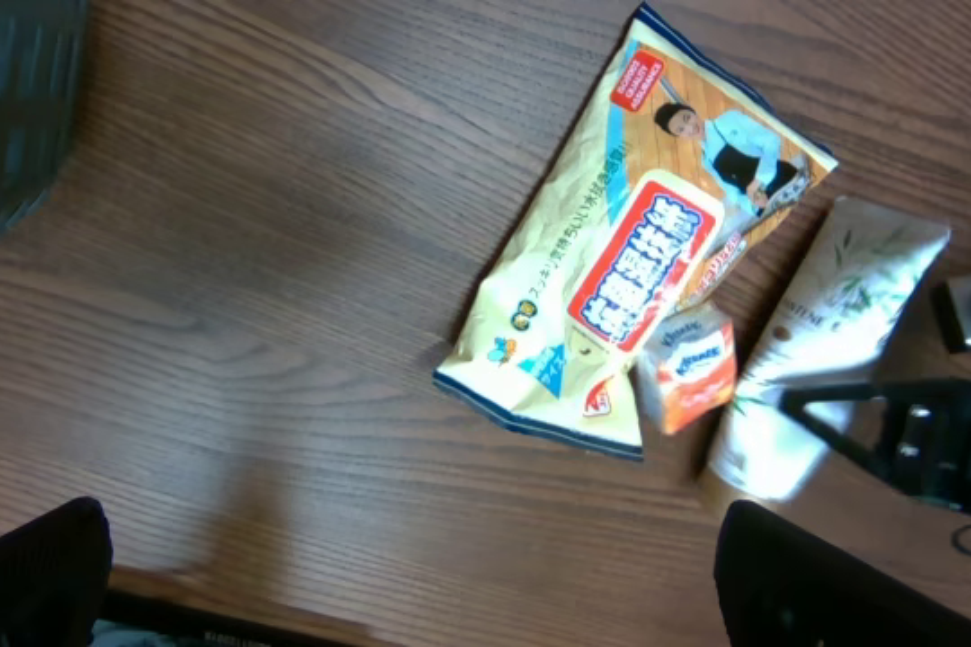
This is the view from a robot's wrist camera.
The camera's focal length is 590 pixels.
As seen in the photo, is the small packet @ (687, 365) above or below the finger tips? Above
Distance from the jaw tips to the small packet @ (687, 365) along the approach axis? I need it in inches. About 8.9 inches
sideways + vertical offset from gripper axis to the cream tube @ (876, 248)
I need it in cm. Right 28.0 centimeters; down 3.8 centimeters
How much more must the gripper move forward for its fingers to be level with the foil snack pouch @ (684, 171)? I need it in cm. About 25.6 centimeters
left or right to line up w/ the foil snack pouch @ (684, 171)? Right
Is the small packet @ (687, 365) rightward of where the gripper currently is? Yes
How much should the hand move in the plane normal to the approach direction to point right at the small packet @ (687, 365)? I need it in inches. Right 6.5 inches; down 3.9 inches
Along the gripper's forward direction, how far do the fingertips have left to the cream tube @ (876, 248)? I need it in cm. About 25.9 centimeters
